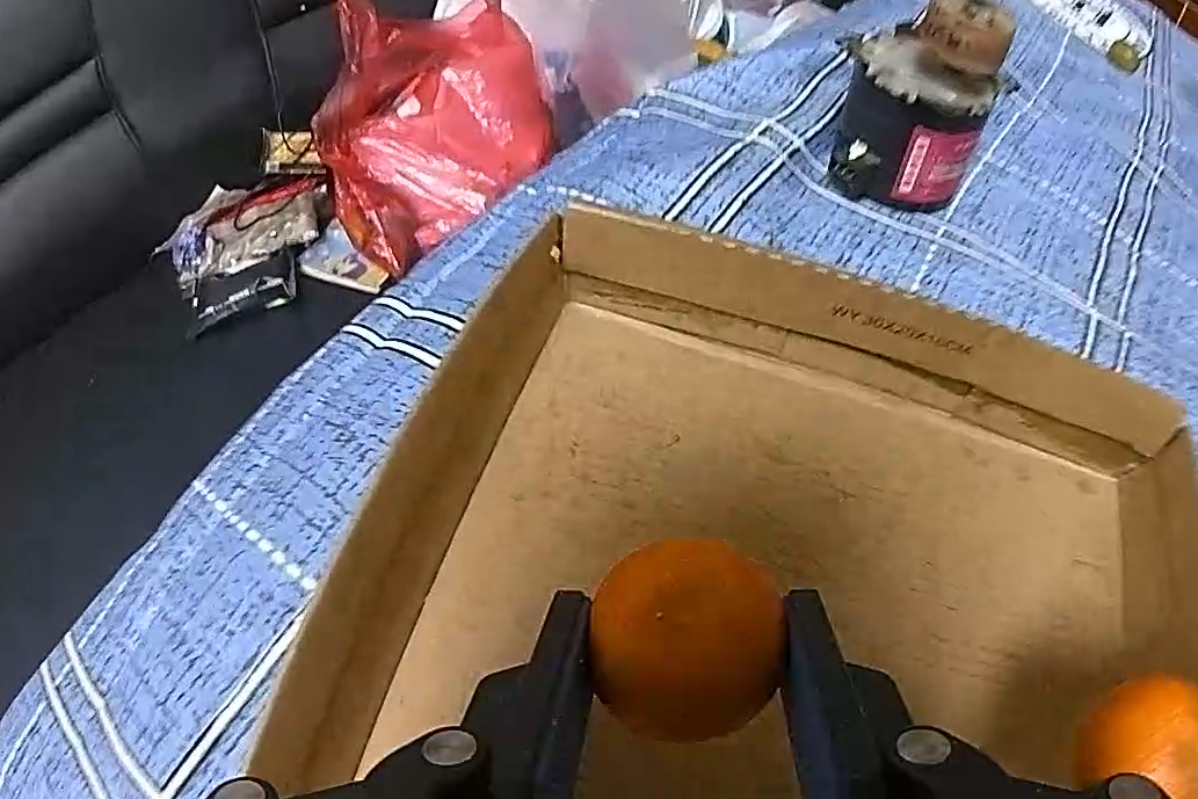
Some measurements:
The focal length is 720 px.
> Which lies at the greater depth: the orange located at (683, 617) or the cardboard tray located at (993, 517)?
cardboard tray
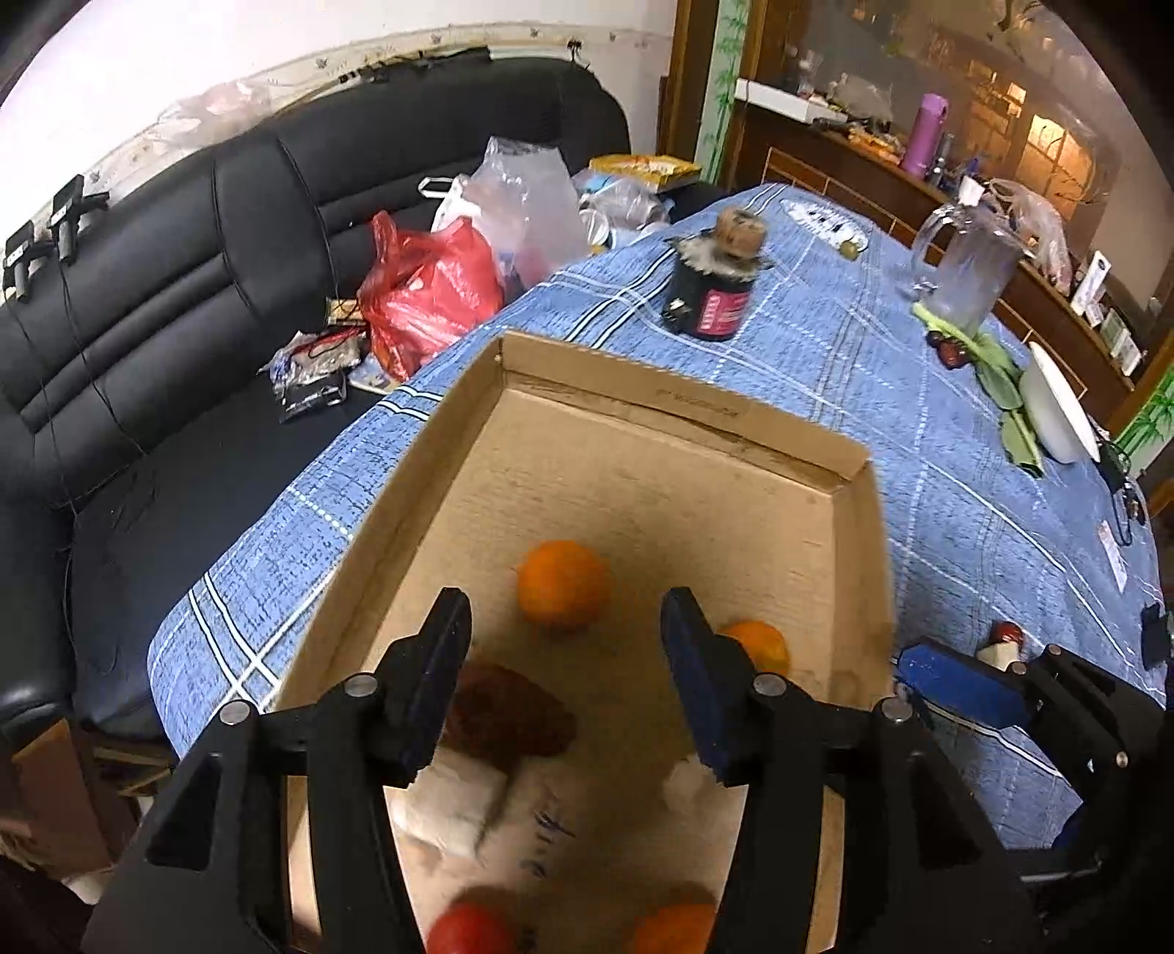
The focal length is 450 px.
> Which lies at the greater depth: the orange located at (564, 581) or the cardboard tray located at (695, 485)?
cardboard tray
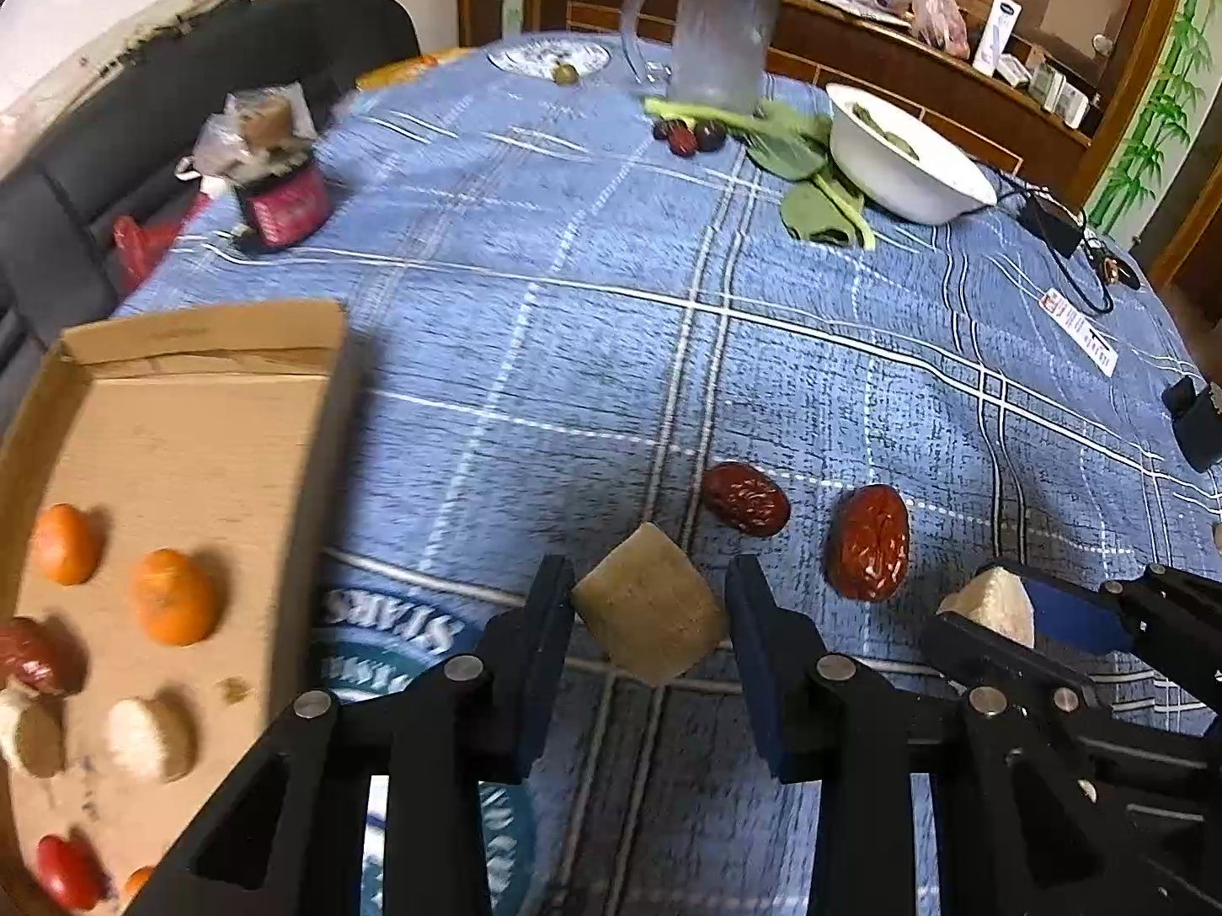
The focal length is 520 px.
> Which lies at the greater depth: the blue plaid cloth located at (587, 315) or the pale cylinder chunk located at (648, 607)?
blue plaid cloth
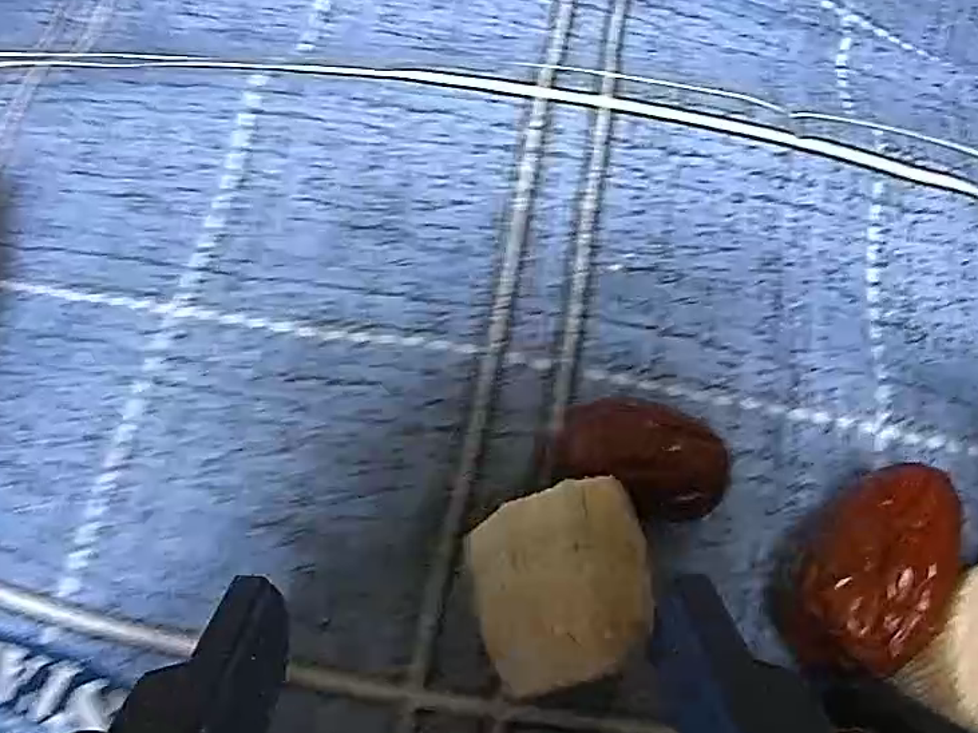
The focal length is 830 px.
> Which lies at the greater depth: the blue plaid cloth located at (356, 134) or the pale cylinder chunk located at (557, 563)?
blue plaid cloth
